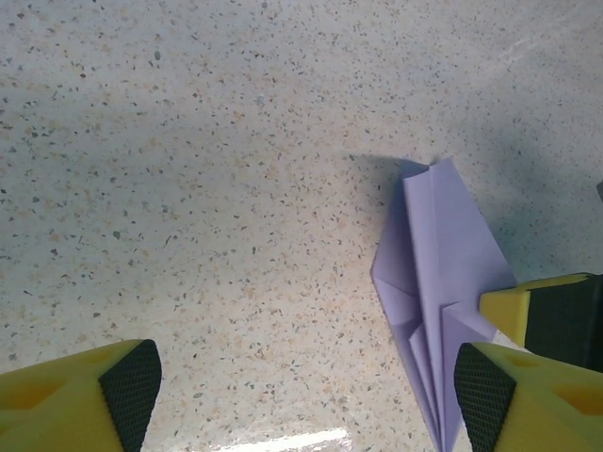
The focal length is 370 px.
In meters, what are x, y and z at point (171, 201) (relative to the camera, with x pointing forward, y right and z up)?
(0.199, -0.070, 0.013)

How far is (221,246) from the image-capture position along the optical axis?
0.680 ft

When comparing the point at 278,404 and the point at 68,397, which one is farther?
the point at 278,404

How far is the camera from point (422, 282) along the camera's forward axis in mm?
254

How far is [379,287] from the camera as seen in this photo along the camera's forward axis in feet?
0.81

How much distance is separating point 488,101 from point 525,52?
0.10 metres

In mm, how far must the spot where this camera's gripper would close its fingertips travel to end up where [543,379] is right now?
51

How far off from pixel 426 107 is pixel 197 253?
0.21m

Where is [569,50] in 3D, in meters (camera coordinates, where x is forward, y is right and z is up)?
(0.411, 0.304, 0.199)

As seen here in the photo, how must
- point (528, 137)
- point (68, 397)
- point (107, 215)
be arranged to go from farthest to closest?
point (528, 137) > point (107, 215) > point (68, 397)

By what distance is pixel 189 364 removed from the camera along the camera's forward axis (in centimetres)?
19.0

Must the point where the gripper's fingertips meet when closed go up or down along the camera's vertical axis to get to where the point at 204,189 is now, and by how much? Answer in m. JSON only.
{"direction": "up", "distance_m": 0.055}

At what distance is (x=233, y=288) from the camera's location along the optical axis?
0.21m

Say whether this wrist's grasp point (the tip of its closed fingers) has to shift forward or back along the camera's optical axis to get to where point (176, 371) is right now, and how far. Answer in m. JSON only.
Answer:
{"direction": "forward", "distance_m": 0.094}

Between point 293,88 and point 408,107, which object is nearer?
point 293,88

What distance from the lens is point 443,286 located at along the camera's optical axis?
0.871 ft

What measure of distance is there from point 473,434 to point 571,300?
16.9cm

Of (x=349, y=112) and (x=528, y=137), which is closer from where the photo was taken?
(x=349, y=112)

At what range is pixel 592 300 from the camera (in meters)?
0.20

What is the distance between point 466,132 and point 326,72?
0.14 meters

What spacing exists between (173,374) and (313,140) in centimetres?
16.2

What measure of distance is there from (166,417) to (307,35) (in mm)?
252

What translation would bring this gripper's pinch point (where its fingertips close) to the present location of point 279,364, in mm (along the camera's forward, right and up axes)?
(117, -14, -46)

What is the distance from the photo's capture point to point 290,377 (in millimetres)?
212

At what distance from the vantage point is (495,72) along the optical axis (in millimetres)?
344

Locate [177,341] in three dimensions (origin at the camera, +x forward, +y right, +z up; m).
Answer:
(0.189, -0.064, -0.060)

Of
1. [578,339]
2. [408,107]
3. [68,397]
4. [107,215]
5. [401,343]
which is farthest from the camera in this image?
[408,107]
